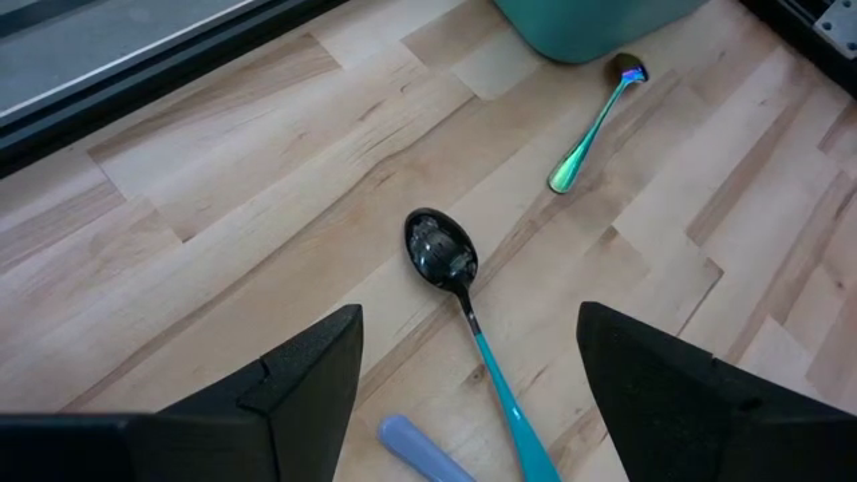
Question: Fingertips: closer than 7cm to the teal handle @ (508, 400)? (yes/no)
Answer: no

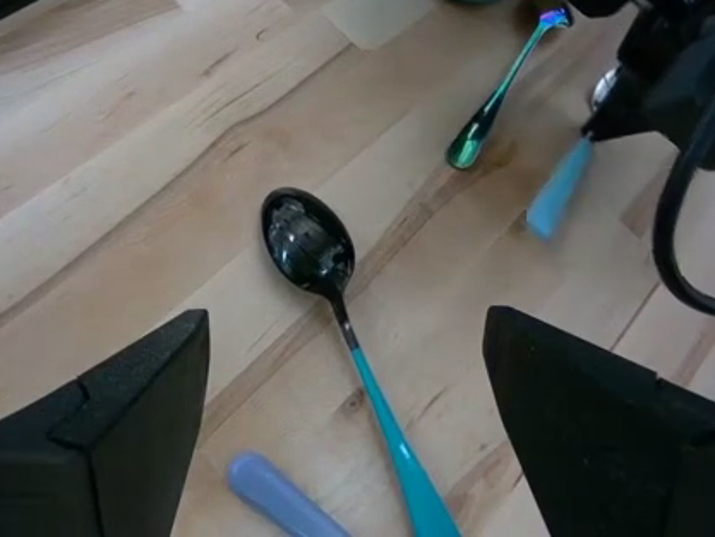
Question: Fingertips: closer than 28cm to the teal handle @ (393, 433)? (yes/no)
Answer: yes

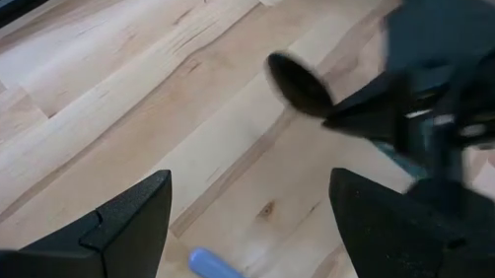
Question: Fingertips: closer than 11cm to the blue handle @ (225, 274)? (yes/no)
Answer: no

